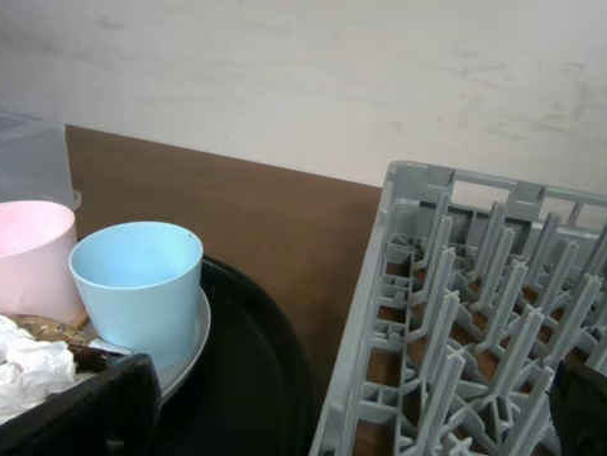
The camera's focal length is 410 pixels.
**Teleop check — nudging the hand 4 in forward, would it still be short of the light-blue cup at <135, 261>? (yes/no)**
yes

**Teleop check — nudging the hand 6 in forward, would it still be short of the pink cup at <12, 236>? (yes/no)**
yes

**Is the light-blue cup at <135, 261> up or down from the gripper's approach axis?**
down

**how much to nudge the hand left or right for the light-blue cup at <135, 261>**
left by 6.2 in

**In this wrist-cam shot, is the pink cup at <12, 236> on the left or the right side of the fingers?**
left

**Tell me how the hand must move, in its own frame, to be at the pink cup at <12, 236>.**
left by 9.7 in, down by 2.2 in, forward by 7.4 in

